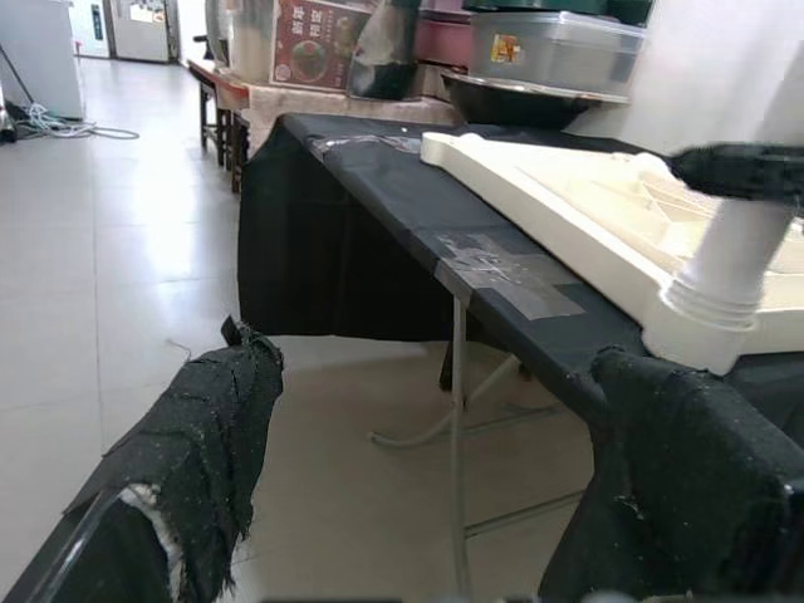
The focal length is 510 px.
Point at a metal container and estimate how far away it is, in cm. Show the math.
Location: (554, 52)
Edges: (471, 41), (635, 58)
Size in the image = √((635 − 471)² + (58 − 41)²) = 165 px
Real size ≈ 38.5 cm
Depth = focal length × real size ÷ size in the image = 510 × 38.5 ÷ 165 = 119.0 cm
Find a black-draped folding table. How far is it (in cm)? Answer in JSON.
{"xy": [377, 201], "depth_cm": 57.2}
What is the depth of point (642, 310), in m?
0.390
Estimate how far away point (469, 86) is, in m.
1.160
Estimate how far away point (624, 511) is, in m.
0.087
